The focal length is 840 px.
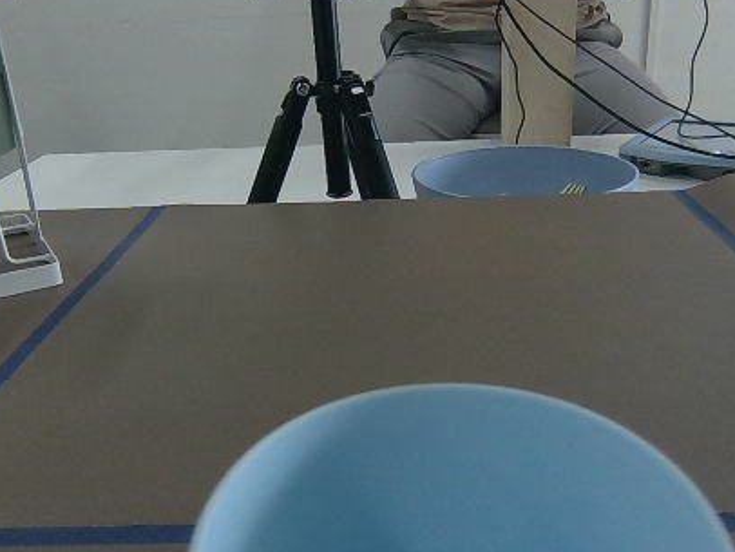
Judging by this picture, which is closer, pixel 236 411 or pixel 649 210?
pixel 236 411

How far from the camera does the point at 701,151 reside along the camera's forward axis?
102.7 cm

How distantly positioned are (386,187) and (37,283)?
0.286m

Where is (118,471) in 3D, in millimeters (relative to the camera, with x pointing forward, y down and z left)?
(325, 75, 96)

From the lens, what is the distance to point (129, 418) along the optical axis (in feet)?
1.187

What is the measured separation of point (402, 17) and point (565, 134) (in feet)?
1.954

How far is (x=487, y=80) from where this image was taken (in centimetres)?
153.7

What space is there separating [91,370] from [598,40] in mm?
1395

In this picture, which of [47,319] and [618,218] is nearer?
[47,319]

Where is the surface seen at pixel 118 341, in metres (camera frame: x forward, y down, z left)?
(0.437, 0.034, 0.128)

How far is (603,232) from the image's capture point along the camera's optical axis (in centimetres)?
55.8

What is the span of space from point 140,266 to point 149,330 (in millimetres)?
101

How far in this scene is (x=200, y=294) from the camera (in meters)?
0.490

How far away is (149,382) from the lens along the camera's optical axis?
0.393 meters

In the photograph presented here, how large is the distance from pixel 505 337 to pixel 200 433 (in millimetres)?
158

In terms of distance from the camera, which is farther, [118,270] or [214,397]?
[118,270]

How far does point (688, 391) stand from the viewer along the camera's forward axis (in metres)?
0.358

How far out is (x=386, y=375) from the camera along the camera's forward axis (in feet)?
1.266

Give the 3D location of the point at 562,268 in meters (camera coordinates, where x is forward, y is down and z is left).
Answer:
(0.502, -0.004, -0.117)

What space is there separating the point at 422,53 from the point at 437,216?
3.349ft

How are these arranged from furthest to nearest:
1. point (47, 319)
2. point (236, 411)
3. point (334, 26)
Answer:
1. point (334, 26)
2. point (47, 319)
3. point (236, 411)

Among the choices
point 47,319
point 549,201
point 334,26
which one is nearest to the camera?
point 47,319

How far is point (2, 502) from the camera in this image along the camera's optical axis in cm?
31.0
